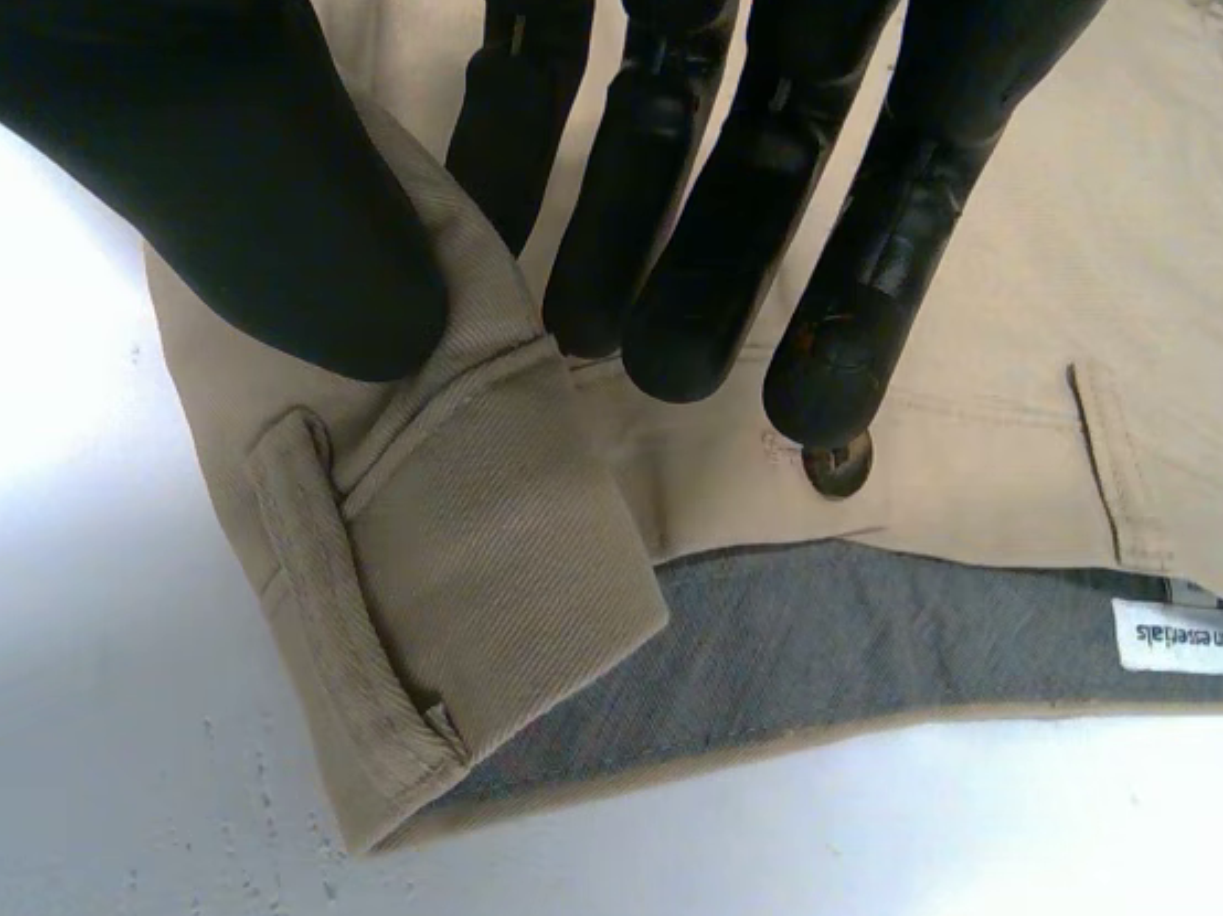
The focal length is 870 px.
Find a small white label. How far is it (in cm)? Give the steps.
Pixel: (1162, 636)
Endpoints: (1187, 671), (1191, 607)
Size in pixels = sqrt((1191 - 1187)^2 + (671 - 607)^2) = 64 px
Physical size: about 1.7 cm
Distance from the camera = focal length * physical size / size in pixels = 870 * 1.7 / 64 = 23.1 cm
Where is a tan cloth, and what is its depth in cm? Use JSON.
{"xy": [1069, 349], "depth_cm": 24.5}
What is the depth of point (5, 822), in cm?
12.2
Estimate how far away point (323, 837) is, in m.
0.134
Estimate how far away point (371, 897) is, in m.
0.133
